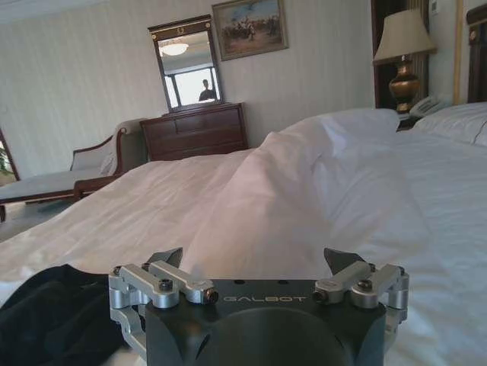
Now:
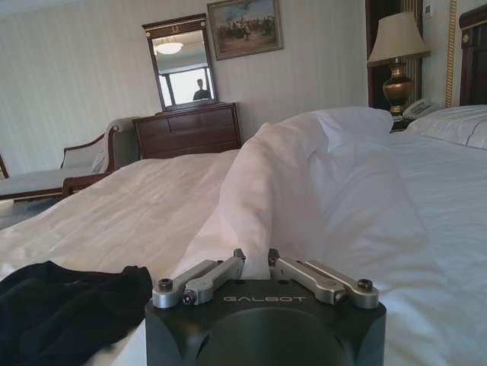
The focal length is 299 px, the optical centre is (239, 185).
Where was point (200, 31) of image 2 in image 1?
[205, 32]
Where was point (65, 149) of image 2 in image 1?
[75, 152]
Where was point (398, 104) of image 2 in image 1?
[405, 102]
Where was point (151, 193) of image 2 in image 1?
[161, 196]
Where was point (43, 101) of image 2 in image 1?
[52, 104]
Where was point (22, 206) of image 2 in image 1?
[33, 208]
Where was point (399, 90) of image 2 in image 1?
[406, 88]
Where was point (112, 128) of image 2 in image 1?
[120, 130]
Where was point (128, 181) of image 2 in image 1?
[137, 183]
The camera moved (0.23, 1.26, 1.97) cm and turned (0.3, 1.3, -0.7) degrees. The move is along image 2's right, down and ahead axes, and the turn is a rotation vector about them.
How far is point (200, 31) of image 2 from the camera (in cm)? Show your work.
In image 1: (205, 32)
Lens distortion: small
With the camera's turn undone = (205, 32) rotated by (-0.3, -1.3, 0.7) degrees = (200, 33)
Shift in y = 33 - 31 = 2 px, too small to triangulate
Depth ≈ 339.7 cm
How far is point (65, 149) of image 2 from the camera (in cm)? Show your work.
In image 1: (75, 152)
Lens distortion: small
With the camera's turn undone = (75, 152) rotated by (-0.3, -1.3, 0.7) degrees = (67, 151)
Shift in x = 67 - 65 = 2 px, too small to triangulate
Depth ≈ 385.5 cm
